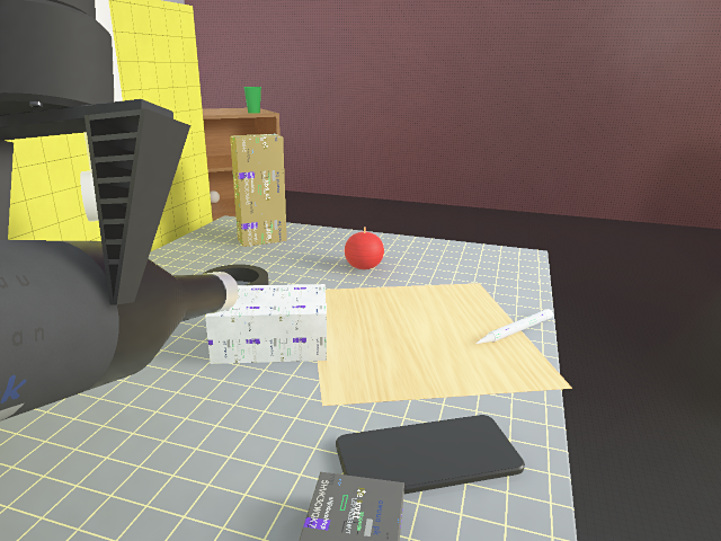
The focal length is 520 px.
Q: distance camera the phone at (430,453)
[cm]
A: 46.3 cm
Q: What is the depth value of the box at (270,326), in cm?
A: 59.4 cm
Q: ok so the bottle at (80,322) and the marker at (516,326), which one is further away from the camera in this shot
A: the marker
